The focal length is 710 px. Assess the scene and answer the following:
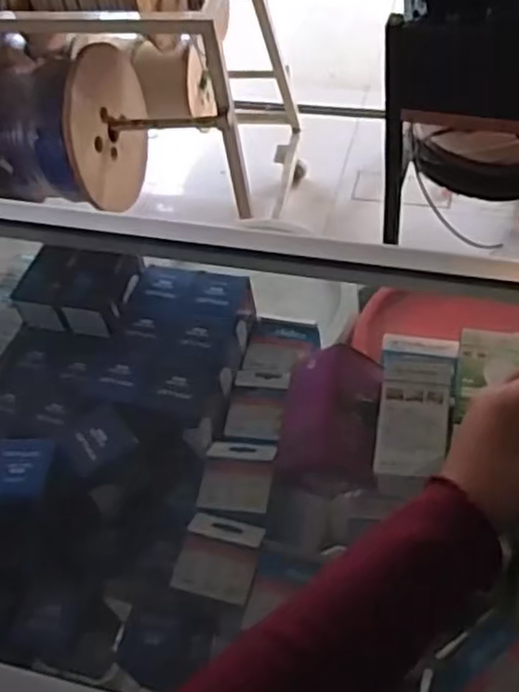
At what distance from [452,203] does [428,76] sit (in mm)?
848

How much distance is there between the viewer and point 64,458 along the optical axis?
586mm

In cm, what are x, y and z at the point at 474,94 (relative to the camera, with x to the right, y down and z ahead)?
(47.9, -55.9, 152.2)

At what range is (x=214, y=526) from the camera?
0.592 meters

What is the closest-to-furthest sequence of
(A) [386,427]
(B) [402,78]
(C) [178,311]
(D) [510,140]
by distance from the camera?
(A) [386,427], (C) [178,311], (B) [402,78], (D) [510,140]

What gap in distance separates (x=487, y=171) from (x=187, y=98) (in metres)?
0.901

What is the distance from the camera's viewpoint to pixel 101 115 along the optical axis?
1492mm

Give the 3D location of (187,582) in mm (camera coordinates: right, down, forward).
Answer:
(-54, 180, 564)

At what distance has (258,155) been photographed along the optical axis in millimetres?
2347

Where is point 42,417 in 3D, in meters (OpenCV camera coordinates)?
(-0.187, 0.060, 0.638)

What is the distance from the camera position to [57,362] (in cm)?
66.1

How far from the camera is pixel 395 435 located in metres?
0.552

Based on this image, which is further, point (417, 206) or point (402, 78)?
point (417, 206)

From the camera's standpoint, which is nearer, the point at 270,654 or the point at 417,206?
the point at 270,654

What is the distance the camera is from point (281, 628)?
1.174 ft

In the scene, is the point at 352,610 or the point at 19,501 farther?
the point at 19,501

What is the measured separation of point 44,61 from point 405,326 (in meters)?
1.027

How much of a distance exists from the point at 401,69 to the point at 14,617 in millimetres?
1337

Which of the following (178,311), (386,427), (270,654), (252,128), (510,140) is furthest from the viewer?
(252,128)

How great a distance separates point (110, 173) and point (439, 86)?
2.465 feet

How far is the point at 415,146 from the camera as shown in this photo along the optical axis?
1.926 metres

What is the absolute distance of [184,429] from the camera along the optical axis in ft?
2.018

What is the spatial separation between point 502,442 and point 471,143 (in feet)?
5.474
